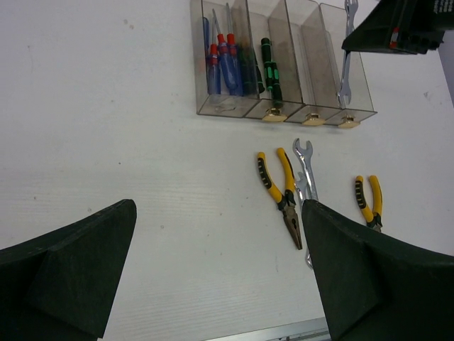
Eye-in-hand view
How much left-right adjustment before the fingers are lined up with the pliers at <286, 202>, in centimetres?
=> Should be 9.6 cm right.
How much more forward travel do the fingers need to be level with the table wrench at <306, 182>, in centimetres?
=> About 20.6 cm, forward only.
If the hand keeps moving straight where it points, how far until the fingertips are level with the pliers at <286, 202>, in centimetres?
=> 15.8 cm ahead.
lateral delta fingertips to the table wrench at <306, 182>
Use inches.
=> 5.5 in right to line up with the table wrench at <306, 182>.
